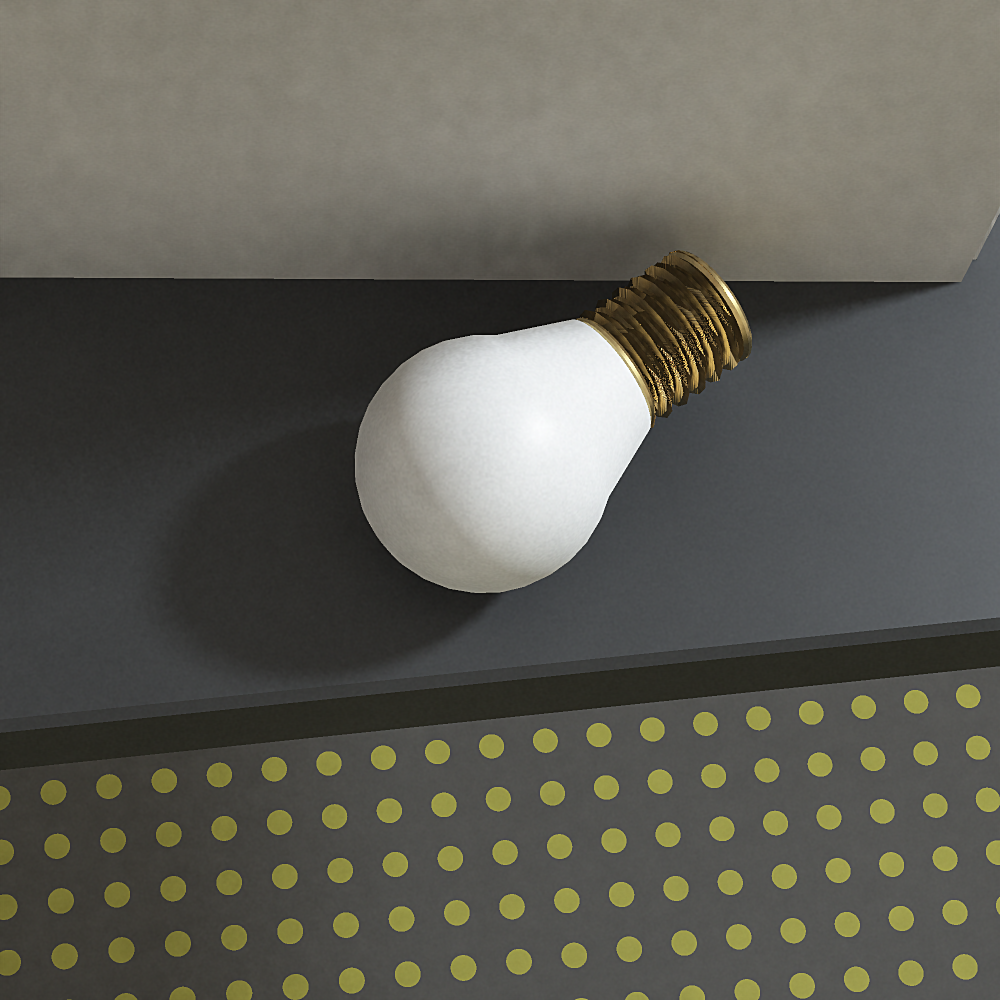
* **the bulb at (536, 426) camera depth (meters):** 0.482
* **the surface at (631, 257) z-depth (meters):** 0.535
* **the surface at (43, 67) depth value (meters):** 0.460
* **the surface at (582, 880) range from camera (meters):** 1.385
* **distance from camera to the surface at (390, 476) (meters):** 0.486
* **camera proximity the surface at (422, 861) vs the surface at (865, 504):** surface at (865, 504)
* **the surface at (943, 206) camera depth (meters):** 0.517
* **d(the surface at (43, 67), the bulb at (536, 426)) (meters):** 0.107
